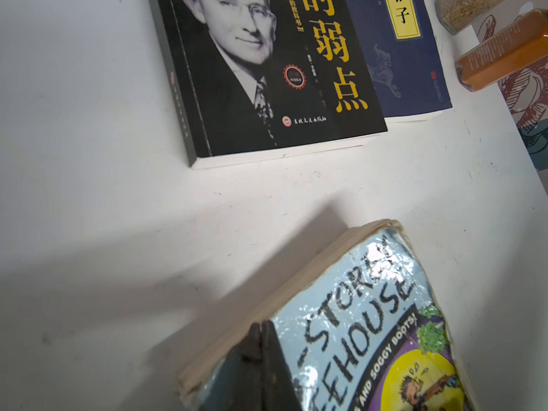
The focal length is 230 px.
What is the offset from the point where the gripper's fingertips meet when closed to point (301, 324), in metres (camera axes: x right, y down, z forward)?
(0.018, 0.000, 0.007)

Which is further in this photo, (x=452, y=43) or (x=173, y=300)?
(x=452, y=43)

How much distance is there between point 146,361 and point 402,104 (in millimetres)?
262

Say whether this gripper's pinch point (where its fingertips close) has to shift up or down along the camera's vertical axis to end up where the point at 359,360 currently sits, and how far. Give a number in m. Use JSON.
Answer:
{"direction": "down", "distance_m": 0.019}

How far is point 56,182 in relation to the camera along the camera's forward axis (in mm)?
83

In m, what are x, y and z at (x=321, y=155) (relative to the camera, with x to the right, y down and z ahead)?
(0.033, -0.034, 0.169)

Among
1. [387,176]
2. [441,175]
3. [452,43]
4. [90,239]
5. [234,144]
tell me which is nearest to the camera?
[90,239]

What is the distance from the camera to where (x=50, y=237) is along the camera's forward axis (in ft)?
0.26

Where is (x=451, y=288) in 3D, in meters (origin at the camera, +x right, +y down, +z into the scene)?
(0.157, 0.069, 0.217)

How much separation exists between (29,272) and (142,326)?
0.04 metres

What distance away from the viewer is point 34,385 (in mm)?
71

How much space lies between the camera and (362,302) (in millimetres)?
122

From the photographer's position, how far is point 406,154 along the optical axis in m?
0.23

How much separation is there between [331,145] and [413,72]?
6.16 inches

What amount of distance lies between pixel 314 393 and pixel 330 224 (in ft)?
0.29

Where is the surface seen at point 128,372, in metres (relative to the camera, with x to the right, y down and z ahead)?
(-0.056, 0.060, 0.085)

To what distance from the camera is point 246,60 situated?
125mm

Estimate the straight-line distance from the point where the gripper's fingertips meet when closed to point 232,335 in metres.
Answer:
0.01

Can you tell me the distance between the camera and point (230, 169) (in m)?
0.13

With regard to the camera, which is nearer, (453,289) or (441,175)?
(453,289)

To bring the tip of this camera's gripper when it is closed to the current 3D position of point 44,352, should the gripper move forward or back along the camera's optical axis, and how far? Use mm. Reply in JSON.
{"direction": "back", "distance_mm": 22}

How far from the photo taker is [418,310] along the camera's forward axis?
138mm

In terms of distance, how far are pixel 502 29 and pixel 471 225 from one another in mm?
257

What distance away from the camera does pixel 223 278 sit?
110 mm

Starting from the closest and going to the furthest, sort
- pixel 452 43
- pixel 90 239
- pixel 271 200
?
pixel 90 239, pixel 271 200, pixel 452 43

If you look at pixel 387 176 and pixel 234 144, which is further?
pixel 387 176

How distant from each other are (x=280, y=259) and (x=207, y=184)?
5.5 cm
